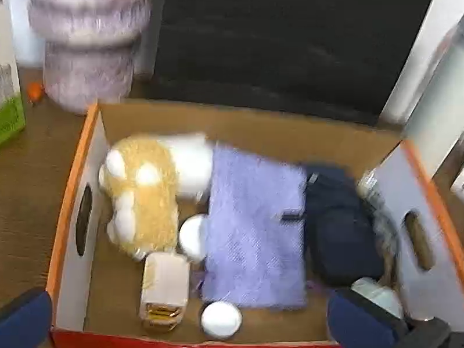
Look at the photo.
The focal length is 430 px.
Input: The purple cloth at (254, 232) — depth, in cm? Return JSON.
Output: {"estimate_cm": 37.2}
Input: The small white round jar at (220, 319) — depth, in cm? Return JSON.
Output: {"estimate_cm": 32.9}
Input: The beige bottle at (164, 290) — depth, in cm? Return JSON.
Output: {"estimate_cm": 30.9}
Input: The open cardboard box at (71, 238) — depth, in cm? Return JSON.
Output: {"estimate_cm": 30.9}
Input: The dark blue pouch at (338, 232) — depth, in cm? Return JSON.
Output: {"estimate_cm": 38.0}
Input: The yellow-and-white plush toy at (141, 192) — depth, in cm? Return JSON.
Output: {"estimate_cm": 34.7}
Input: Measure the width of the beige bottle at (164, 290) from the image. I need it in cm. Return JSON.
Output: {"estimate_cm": 3.5}
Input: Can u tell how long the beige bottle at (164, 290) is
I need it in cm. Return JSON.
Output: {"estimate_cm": 5.9}
